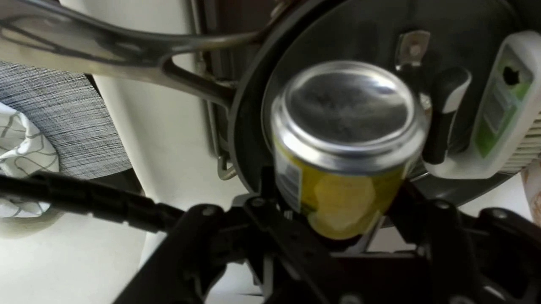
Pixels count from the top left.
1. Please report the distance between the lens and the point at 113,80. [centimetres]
22.6 cm.
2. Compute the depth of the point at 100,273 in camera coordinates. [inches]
19.9 in.
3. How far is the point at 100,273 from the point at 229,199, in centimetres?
32.2 cm.
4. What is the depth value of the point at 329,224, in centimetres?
13.8 cm.
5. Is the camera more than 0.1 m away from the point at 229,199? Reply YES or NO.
YES.
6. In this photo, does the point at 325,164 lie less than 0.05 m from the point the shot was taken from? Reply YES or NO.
NO.
